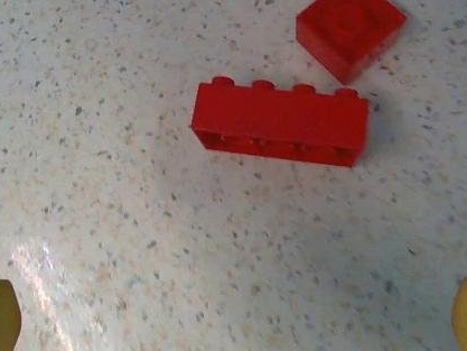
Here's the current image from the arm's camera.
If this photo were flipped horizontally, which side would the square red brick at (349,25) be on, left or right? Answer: left
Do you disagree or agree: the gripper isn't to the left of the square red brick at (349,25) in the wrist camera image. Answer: disagree
